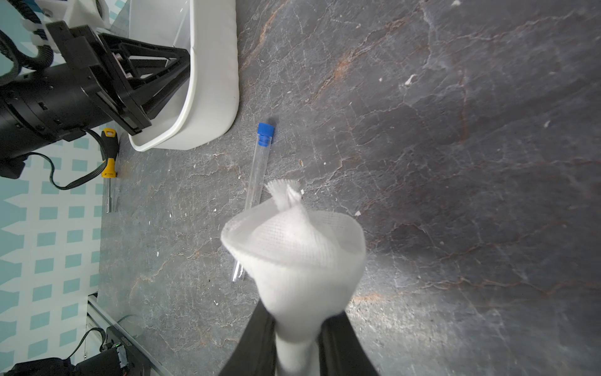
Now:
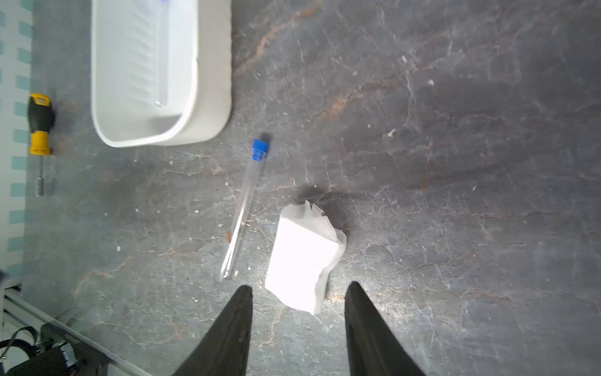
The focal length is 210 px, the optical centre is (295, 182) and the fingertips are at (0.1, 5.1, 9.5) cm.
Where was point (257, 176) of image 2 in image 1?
[265, 163]
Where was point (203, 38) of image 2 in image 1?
[201, 31]
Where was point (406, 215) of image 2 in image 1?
[442, 180]
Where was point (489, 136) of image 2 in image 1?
[561, 44]
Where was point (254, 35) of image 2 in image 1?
[257, 25]
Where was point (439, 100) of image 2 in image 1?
[470, 20]
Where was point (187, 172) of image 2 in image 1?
[206, 172]
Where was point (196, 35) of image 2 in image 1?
[193, 27]
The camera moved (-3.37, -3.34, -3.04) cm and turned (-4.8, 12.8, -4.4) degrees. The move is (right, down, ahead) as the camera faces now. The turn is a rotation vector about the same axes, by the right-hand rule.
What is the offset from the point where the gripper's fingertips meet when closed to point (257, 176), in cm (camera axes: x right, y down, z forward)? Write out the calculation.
Same point in image 1: (265, 163)
Lens distortion: small
With the camera's turn undone = (265, 163) rotated by (4.8, -12.8, 4.4) degrees = (216, 139)
Shift in x = 216 - 257 = -41 px
Pixels from centre = 216 - 295 = -79 px
Depth = (focal length * move right - pixels from centre * move ahead) / shift = (210 * (-3.37) - (-79) * (-3.04)) / (-41) = (-707.7 - 240.16) / (-41) = -947.86 / (-41) = 23.1 cm
Right of the camera = (x - centre x) * depth / focal length = (257 - 295) * 23.1 / 210 = -4.2 cm
Down from the camera = (y - centre y) * depth / focal length = (176 - 182) * 23.1 / 210 = -0.7 cm
Offset = (right, down, depth) - fingertips = (-4.2, -0.7, 23.1) - (0.1, 5.1, 9.5) = (-4.3, -5.8, 13.6) cm
Would the fingertips close on that exact spot? no
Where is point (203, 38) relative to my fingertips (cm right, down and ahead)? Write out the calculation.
Same point in image 1: (201, 31)
Lens distortion: small
With the camera's turn undone = (201, 31) rotated by (4.8, -12.8, 4.4) degrees = (143, -33)
Shift in y = -33 - 38 = -71 px
Pixels from centre = -33 - 182 = -215 px
Depth = (focal length * move down - pixels from centre * move ahead) / shift = (210 * (-3.34) - (-215) * (-3.04)) / (-71) = (-701.4 - 653.6) / (-71) = -1355 / (-71) = 19.1 cm
Right of the camera: about -8.4 cm
Down from the camera: about -12.1 cm
Offset = (right, down, depth) - fingertips = (-8.4, -12.1, 19.1) - (0.1, 5.1, 9.5) = (-8.5, -17.2, 9.6) cm
Would the fingertips close on that exact spot? no
